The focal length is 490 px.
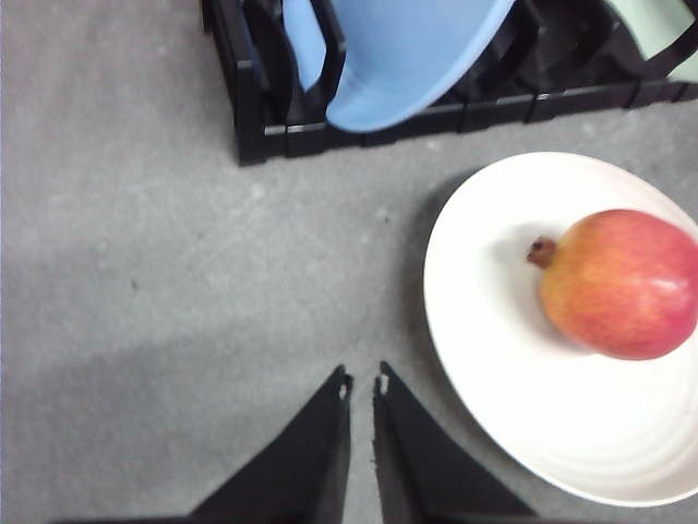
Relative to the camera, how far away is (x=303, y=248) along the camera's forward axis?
28.9cm

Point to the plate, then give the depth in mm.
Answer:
(491,329), 287 mm

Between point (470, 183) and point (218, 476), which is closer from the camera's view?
point (218, 476)

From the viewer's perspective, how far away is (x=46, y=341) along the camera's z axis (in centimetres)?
24.0

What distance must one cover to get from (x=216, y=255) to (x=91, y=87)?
13.6cm

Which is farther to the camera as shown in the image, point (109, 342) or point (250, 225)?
point (250, 225)

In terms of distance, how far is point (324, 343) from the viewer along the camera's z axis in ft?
0.879

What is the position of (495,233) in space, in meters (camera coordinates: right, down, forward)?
(0.084, -0.018, 0.314)

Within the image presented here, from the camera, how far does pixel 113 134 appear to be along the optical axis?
0.294 meters

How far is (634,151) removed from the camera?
377mm

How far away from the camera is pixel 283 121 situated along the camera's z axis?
11.62 inches

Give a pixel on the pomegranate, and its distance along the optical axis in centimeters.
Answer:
[622,284], 23.1 centimeters

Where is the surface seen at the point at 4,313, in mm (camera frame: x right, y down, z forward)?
(-174, 26, 242)

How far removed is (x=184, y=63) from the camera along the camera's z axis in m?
0.326

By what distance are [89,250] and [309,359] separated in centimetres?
12.9

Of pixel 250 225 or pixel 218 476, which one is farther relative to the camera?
pixel 250 225

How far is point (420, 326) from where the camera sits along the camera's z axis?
28.4 centimetres

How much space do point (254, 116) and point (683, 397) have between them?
295mm

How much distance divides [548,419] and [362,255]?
137 mm
